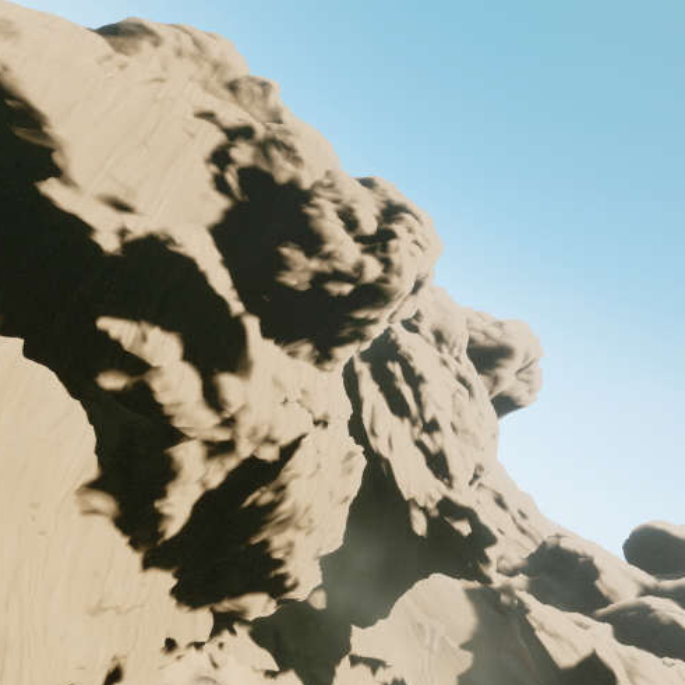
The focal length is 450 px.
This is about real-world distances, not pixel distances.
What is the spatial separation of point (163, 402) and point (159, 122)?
65.8 feet

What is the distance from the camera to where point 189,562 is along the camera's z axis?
29347 mm

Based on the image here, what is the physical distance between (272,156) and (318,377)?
60.7 ft

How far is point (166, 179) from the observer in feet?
98.8

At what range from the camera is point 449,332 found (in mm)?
66995

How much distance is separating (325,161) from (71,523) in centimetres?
3277

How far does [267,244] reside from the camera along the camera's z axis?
3228cm

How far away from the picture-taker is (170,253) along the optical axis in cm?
2847

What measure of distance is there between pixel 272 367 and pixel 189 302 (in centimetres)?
729

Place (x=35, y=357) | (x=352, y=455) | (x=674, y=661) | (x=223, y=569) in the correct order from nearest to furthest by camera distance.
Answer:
(x=35, y=357) → (x=223, y=569) → (x=352, y=455) → (x=674, y=661)

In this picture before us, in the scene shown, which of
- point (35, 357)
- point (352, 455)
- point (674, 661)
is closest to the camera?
point (35, 357)

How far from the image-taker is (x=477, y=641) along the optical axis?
2822 inches

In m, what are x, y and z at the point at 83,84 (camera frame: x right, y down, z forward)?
(-16.16, -16.10, 26.22)

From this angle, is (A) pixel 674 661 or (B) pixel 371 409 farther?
(A) pixel 674 661

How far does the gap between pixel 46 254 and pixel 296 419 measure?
740 inches

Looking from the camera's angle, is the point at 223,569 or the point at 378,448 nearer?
the point at 223,569

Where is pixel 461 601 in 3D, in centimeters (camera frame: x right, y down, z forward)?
(1989, 4346, 7932)

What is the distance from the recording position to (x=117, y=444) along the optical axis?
27.3 meters

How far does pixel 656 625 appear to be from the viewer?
217 feet

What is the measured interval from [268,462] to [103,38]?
3423cm

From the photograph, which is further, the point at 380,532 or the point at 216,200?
the point at 380,532

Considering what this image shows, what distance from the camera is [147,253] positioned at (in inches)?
1116

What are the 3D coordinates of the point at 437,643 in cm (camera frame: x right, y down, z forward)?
(1350, 4293, 6772)
